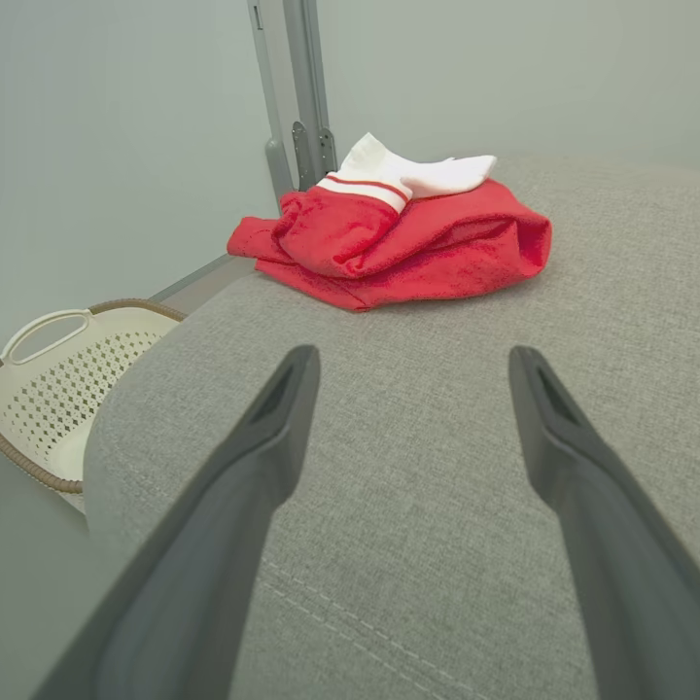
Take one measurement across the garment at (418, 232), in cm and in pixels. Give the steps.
Real size ≈ 16.3 cm
Endpoints: (280, 207), (548, 256)
Size in the image = sqrt((548 - 280)^2 + (256 - 207)^2) = 272 px
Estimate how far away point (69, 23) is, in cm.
51.3
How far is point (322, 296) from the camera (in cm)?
26.6
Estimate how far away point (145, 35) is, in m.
0.58
